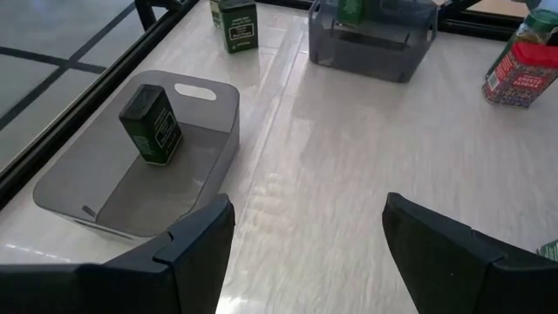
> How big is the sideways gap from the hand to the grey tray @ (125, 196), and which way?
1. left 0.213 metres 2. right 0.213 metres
1
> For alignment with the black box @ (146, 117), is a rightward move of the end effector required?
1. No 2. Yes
1
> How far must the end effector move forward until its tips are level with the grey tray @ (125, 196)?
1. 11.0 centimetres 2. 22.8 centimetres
2
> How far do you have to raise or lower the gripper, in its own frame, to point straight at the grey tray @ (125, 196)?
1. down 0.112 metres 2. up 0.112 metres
1
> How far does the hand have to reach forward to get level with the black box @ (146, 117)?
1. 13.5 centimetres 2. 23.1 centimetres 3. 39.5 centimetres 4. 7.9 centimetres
2
